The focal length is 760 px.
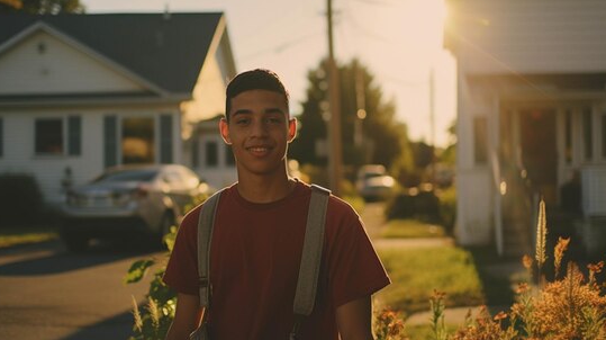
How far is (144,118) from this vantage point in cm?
2537

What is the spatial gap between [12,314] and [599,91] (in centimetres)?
1105

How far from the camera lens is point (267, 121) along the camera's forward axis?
2.71 m

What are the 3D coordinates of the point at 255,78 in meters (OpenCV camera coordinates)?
(-0.17, -0.33, 2.72)

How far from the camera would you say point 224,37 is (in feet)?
115

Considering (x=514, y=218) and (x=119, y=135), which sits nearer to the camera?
(x=514, y=218)

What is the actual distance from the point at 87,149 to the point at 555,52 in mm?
15915

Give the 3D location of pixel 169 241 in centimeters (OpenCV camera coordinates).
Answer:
(-95, 51, 535)

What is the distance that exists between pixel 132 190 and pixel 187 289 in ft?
38.2

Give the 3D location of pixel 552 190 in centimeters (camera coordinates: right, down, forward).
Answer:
(561, 47, 1719)

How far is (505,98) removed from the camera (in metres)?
14.6

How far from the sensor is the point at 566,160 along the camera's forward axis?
17.0 m

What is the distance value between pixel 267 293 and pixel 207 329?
0.95 ft

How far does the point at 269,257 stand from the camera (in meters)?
2.58

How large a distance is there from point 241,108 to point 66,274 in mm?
9626

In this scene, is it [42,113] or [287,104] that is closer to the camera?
[287,104]

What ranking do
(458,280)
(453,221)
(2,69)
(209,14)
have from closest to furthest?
(458,280) → (453,221) → (2,69) → (209,14)

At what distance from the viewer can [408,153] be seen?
6468cm

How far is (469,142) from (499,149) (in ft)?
7.47

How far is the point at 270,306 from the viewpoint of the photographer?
2575 mm

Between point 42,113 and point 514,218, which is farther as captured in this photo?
point 42,113

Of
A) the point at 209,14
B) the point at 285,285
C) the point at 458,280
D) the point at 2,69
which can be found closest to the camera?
the point at 285,285

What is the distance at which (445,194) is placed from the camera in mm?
25045
